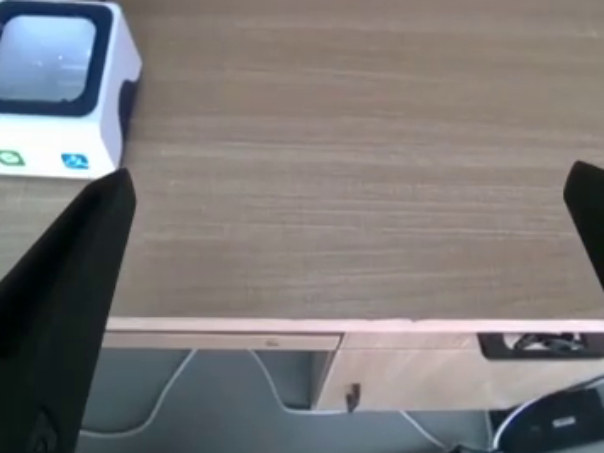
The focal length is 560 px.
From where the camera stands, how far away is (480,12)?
1.673 ft

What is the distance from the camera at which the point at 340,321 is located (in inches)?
14.68

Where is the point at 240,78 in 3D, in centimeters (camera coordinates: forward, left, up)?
(45.6, 5.1, 12.2)

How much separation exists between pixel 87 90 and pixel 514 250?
321 millimetres

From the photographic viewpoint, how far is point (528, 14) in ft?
1.682

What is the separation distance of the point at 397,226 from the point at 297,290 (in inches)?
3.51

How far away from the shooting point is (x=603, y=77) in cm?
48.3

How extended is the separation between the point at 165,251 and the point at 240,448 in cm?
74.0

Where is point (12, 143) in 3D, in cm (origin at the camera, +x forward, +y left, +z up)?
(36.8, 19.3, 5.6)

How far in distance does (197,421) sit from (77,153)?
75.6 cm

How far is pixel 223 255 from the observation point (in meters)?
0.386

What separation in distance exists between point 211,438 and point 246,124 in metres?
0.751

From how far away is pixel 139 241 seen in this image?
0.386 metres

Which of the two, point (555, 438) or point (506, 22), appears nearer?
point (506, 22)

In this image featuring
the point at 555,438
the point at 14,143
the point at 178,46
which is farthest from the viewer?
the point at 555,438

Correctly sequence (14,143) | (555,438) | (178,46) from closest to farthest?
1. (14,143)
2. (178,46)
3. (555,438)

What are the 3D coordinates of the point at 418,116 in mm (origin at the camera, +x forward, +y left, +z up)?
(451, -95, 90)

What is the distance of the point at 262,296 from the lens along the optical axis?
1.231ft

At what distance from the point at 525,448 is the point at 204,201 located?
964 mm

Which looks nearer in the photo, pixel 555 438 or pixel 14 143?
pixel 14 143

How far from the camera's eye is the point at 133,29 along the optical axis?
472 mm

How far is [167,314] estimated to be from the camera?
0.365 m
